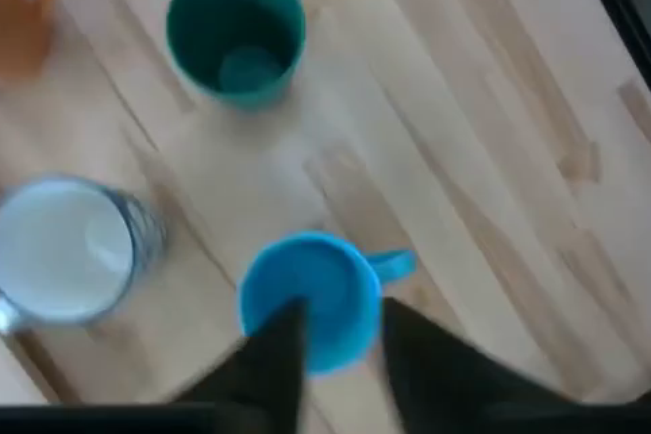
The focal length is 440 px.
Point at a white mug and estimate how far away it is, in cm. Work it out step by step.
Position in the image: (74, 234)
Edges: (74, 177), (74, 322)
Size in pixels = 322 - 177 = 145 px
True size ≈ 8.2 cm
Distance = focal length × true size / size in pixels = 440 × 8.2 / 145 = 24.9 cm
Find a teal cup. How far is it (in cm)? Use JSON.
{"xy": [234, 29], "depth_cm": 30.9}
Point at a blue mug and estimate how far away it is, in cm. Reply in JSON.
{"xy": [311, 267], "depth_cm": 35.2}
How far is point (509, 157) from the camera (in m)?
0.36
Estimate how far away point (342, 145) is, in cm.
35.0
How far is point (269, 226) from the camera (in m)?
0.35
